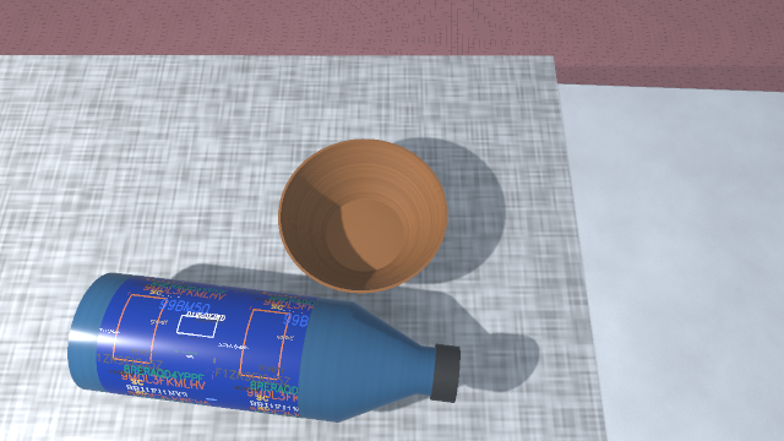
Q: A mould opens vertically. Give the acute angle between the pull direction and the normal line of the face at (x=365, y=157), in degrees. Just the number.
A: 58
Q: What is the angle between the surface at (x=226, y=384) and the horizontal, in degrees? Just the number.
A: 45
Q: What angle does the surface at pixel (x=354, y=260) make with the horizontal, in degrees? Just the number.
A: 0
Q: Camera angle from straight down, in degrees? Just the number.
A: 24
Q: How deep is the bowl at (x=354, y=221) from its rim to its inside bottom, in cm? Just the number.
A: 3.6
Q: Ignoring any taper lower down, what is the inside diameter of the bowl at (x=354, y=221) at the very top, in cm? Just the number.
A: 9.8
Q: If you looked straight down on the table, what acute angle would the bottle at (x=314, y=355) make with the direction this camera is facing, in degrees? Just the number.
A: 83
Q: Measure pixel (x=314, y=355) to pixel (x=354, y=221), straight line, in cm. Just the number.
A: 11.8
